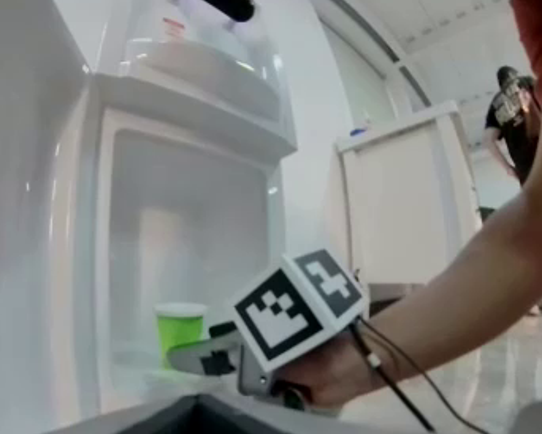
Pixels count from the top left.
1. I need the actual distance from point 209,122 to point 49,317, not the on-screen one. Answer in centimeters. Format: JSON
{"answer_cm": 28.1}
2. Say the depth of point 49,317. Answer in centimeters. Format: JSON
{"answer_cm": 11.4}
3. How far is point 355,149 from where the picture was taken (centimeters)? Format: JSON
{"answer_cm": 109.2}
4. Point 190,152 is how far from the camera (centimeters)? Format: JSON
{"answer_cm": 31.1}
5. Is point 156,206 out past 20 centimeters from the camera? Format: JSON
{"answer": true}
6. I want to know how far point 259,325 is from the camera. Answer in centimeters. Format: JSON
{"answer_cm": 16.4}
